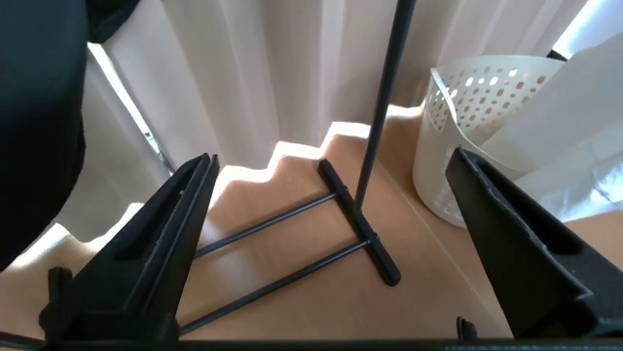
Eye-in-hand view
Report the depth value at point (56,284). 0.804 m
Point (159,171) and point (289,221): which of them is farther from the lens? point (289,221)
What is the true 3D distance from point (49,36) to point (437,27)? 0.901 m
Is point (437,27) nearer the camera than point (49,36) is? no
